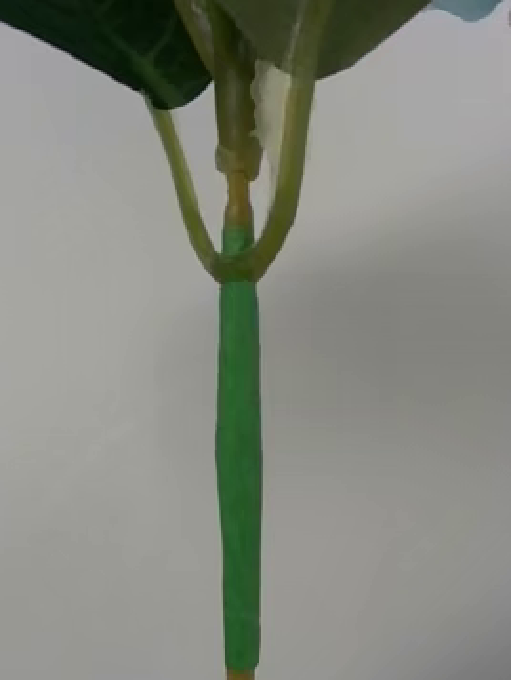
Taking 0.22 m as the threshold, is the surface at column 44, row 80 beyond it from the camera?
yes
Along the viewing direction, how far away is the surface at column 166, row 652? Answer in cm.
29.3 cm from the camera.
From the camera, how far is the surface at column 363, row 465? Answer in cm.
Somewhere near 30.5 cm.
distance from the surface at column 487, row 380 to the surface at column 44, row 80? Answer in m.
Close to 0.221 m.
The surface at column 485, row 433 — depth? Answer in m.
Around 0.309 m.
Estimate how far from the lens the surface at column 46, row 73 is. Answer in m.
About 0.315 m from the camera.
